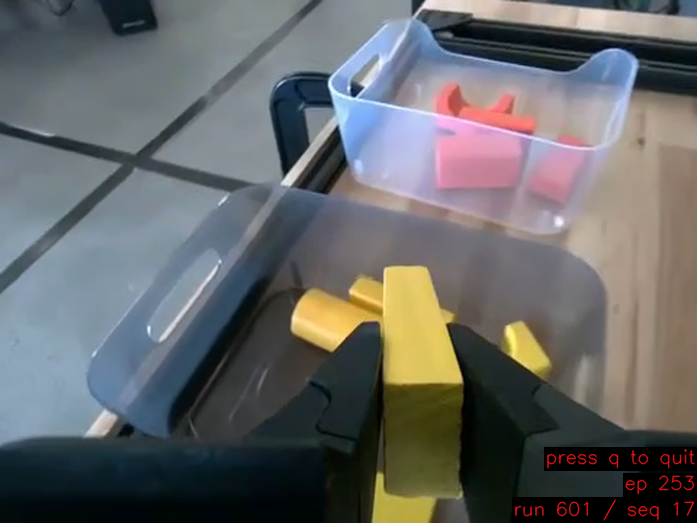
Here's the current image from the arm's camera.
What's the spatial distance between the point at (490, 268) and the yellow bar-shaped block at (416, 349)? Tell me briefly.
Roughly 6.5 inches.
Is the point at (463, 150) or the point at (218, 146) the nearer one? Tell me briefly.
It looks like the point at (463, 150) is nearer.
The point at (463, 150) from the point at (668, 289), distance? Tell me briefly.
About 6.3 inches, straight-line.
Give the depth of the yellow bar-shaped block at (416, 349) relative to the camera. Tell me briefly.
Somewhere near 3.6 inches.
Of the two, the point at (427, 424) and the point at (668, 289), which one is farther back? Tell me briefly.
It would be the point at (668, 289).
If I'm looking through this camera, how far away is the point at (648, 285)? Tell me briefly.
It's 11.7 inches away.
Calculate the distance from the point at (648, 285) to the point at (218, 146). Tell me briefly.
Around 76.9 inches, point to point.
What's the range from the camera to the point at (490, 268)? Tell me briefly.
It's about 9.6 inches away.
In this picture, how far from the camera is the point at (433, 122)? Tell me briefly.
Maybe 12.1 inches.
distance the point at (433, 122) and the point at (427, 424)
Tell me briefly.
roughly 10.2 inches
